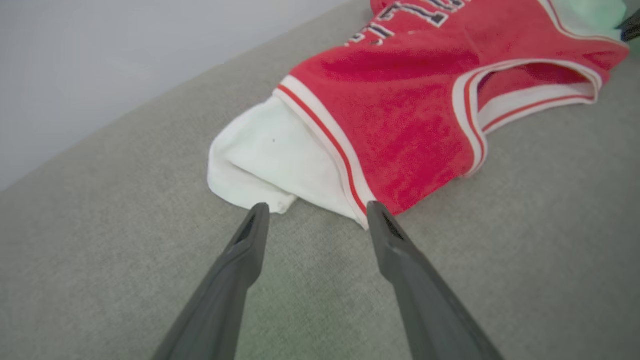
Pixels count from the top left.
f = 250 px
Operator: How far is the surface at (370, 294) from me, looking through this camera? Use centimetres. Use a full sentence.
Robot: The surface at (370, 294) has a depth from the camera of 14.8 centimetres.
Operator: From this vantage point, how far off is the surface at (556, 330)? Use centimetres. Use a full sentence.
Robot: From the lens, the surface at (556, 330) is about 13.6 centimetres away.
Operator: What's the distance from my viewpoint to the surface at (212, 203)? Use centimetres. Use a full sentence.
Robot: The z-distance from the camera to the surface at (212, 203) is 19.3 centimetres.
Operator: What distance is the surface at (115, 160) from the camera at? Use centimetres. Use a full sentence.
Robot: From the lens, the surface at (115, 160) is about 24.0 centimetres away.
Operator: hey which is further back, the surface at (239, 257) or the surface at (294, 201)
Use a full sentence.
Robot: Seen from the camera, of the surface at (239, 257) and the surface at (294, 201) the further one is the surface at (294, 201).
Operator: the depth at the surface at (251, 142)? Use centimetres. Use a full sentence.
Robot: Looking through the camera, the surface at (251, 142) is about 17.4 centimetres away.
